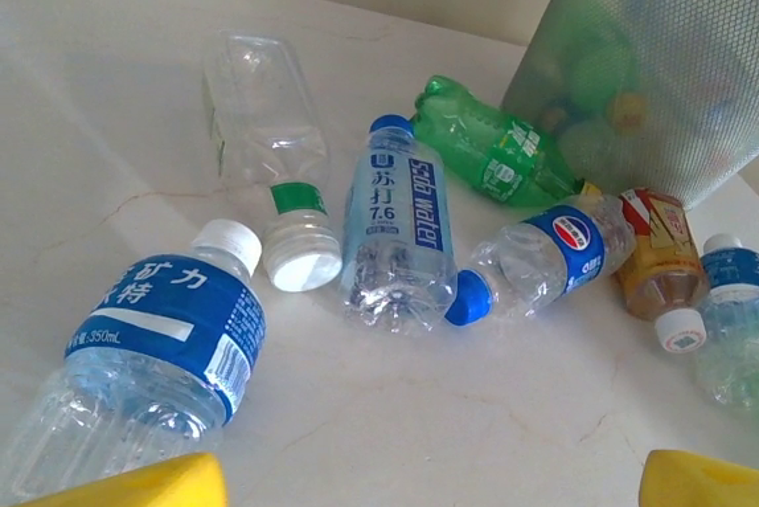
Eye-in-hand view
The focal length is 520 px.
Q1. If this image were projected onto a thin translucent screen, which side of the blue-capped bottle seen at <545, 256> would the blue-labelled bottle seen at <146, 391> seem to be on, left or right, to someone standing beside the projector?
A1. Left.

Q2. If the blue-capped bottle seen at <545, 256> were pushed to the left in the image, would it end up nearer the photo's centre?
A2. Yes.

